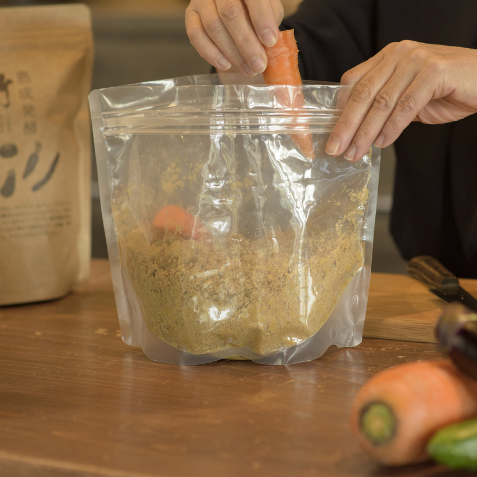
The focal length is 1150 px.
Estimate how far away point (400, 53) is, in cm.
95.9
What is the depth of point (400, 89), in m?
0.943
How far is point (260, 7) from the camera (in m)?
0.984
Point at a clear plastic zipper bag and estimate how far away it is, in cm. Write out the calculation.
Position in the image: (233, 219)
Endpoints: (136, 86), (324, 349)
Size in pixels = √((324 - 136)² + (349 - 86)²) = 323 px
Real size ≈ 25.6 cm
Distance = focal length · real size / size in pixels = 1150 · 25.6 / 323 = 91.1 cm
